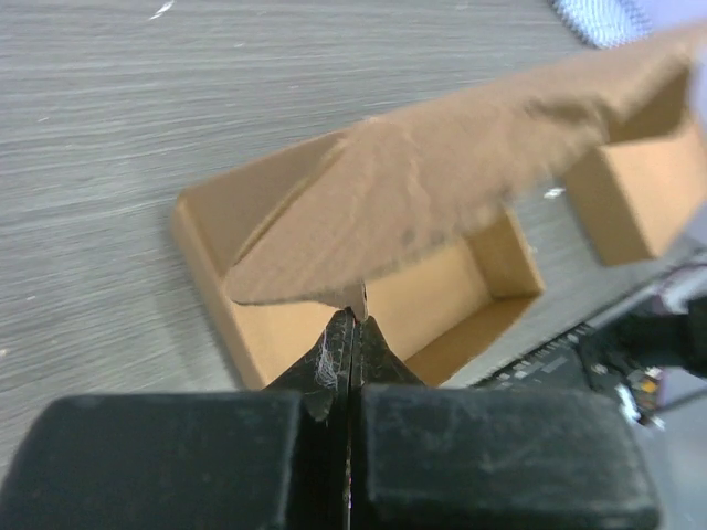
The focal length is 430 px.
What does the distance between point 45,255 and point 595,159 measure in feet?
1.75

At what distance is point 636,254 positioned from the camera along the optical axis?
0.50 meters

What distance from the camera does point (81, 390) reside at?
0.26 meters

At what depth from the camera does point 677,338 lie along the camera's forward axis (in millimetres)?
460

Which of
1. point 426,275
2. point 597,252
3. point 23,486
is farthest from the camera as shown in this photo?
point 597,252

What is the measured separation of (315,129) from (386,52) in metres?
0.13

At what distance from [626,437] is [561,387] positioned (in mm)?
491

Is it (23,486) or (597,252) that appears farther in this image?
(597,252)

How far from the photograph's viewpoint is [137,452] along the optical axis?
32mm

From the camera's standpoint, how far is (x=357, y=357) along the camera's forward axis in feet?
0.33

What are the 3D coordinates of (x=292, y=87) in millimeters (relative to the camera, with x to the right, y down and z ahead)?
(-54, -156, 374)

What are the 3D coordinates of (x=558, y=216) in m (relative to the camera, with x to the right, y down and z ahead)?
(0.244, -0.060, 0.514)

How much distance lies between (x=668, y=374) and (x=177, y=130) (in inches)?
25.47

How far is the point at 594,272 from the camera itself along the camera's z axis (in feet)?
1.74

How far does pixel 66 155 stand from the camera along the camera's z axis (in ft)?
0.93

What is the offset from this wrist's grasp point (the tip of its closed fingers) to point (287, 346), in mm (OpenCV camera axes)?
(-48, 43, 178)

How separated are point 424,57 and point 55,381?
43.6cm

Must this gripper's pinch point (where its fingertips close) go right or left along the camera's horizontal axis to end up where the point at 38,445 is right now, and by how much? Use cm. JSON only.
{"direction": "left", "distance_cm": 2.2}

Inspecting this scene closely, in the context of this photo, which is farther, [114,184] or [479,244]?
[479,244]

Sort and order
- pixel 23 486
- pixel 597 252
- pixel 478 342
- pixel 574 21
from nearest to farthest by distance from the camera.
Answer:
pixel 23 486 → pixel 478 342 → pixel 597 252 → pixel 574 21

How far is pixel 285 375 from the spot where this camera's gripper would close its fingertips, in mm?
61

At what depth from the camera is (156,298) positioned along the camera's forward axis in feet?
0.96

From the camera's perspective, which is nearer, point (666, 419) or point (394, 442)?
point (394, 442)

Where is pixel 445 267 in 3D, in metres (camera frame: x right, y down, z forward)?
(0.088, 0.001, 0.417)

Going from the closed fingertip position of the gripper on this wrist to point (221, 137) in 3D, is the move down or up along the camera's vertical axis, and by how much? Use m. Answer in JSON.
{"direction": "up", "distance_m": 0.118}

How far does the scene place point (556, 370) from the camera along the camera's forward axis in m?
0.46

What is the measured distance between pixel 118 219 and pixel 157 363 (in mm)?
101
